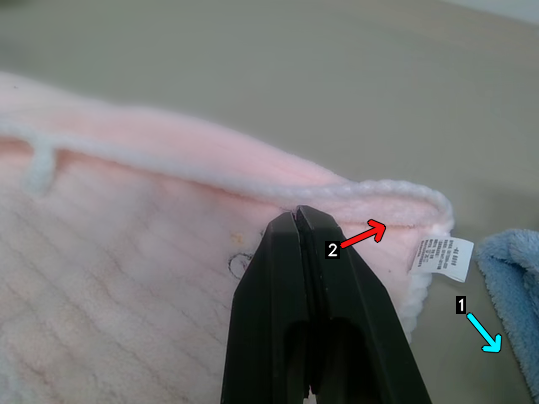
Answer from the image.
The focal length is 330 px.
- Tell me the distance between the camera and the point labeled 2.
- Approx. 186 mm
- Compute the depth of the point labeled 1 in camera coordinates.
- Approx. 147 mm
